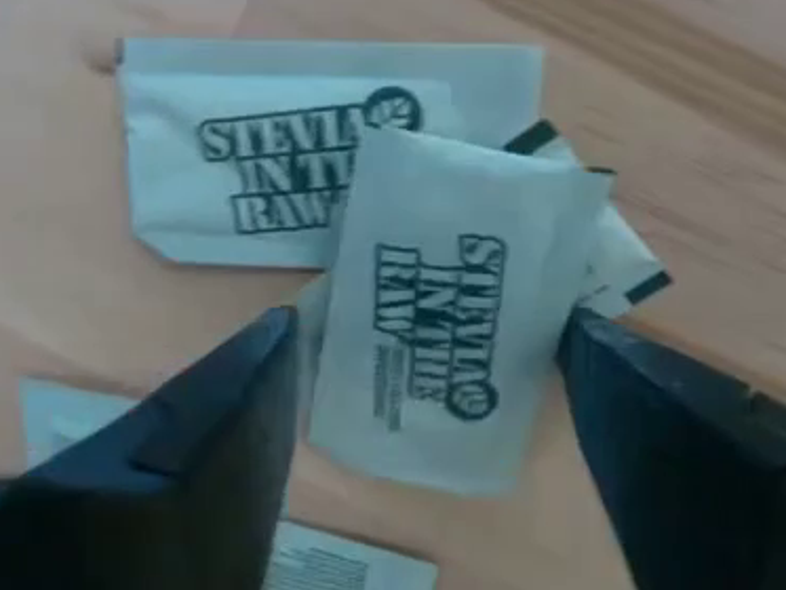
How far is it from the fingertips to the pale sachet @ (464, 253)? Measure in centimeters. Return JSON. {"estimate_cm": 1.7}
